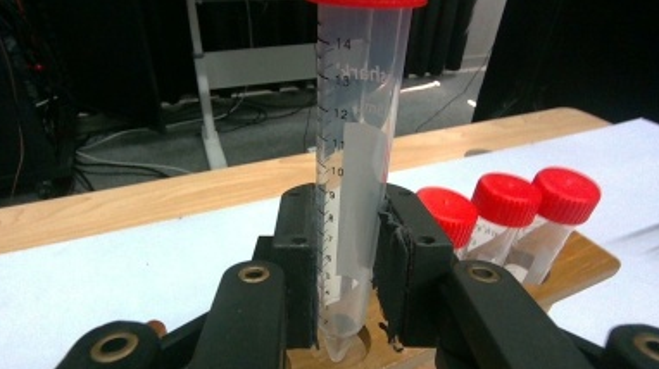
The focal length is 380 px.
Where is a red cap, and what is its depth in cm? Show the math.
Location: (570, 190)
Edge pixels: (542, 195), (599, 195)
Apparent size = 599 - 542 = 57 px
Physical size ≈ 1.8 cm
Depth = focal length * physical size / apparent size = 380 * 1.8 / 57 = 12.0 cm
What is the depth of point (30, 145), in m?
1.15
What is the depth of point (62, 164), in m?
1.33
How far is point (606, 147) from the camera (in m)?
0.44
